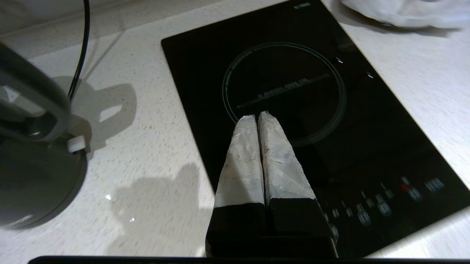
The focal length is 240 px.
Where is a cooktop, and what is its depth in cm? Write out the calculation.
Position in the image: (367, 120)
Endpoints: (211, 24), (385, 246)
Size in the image = √((385 - 211)² + (246 - 24)²) = 282 px
Real size ≈ 44.2 cm
Distance = focal length × real size / size in the image = 240 × 44.2 / 282 = 37.6 cm
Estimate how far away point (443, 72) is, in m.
0.398
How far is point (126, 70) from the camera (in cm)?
41.8
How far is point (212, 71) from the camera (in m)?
0.408
